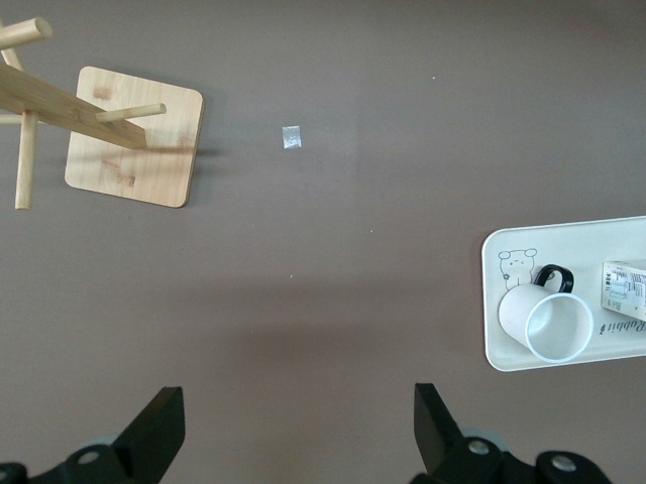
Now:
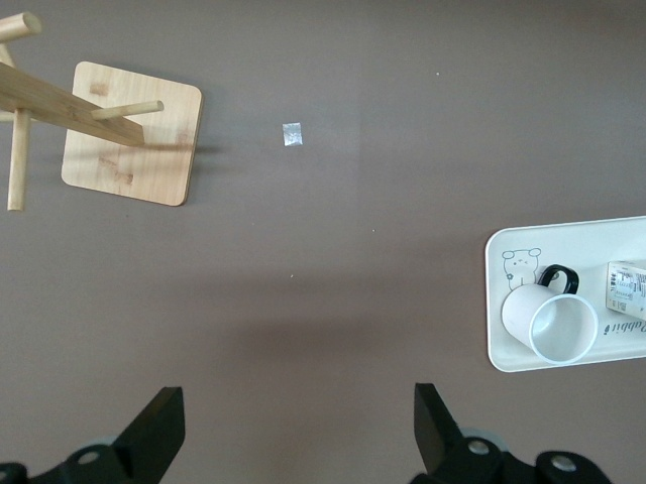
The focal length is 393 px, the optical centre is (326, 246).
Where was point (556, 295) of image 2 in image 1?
[551, 295]
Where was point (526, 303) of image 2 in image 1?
[522, 302]
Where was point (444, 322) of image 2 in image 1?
[442, 321]
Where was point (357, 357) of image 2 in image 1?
[356, 357]
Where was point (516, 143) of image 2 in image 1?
[511, 145]
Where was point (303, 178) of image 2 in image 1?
[302, 180]
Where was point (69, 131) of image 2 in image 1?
[73, 134]
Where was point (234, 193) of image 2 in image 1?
[234, 194]
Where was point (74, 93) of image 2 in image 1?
[78, 96]
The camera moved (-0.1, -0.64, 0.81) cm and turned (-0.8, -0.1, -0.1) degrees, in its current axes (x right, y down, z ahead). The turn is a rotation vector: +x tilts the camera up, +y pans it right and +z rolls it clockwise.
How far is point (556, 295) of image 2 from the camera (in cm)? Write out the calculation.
Match in image 1: (551, 295)
Lens distortion: small
With the camera's turn undone = (551, 295) rotated by (0.8, 0.1, 0.1) degrees = (551, 290)
Disparity in x = 551 − 556 = -5 px, too small to triangulate
Estimated depth ≈ 50.2 cm
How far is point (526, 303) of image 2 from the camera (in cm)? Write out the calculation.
Match in image 1: (522, 302)
Lens distortion: small
With the camera's turn undone = (522, 302) rotated by (0.8, 0.1, 0.1) degrees = (522, 297)
Disparity in y = 297 − 303 = -6 px, too small to triangulate
Estimated depth ≈ 53.6 cm
